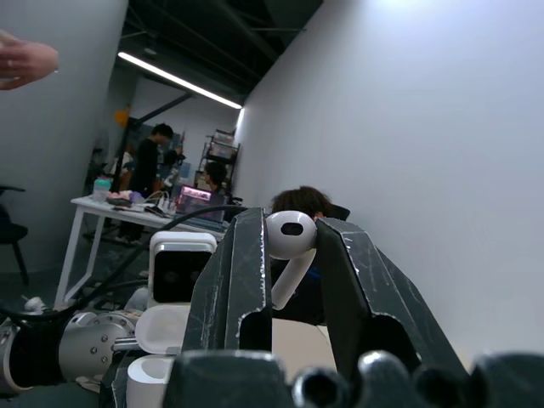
Q: farther from camera: the surface at [140, 388] than the surface at [48, 324]? Return a boolean.
A: false
Q: Guess how far the surface at [342, 214] is from the lens. In inches, please. Number only.
A: 57.3
Q: Answer this for the image: the surface at [281, 280] closer to the camera than the surface at [376, 284]? Return a boolean.
A: false
